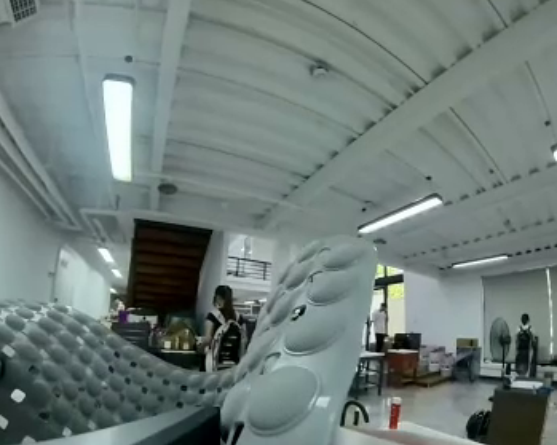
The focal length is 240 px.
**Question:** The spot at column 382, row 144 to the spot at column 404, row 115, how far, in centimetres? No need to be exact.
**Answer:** approximately 31cm

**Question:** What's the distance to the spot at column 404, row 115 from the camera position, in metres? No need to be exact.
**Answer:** approximately 1.91m

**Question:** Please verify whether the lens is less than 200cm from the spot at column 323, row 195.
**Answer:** no

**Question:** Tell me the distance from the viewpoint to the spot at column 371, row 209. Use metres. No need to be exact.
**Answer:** approximately 3.47m

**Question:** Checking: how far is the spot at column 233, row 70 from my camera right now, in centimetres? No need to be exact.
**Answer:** approximately 165cm

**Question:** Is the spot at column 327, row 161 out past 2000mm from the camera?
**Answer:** yes

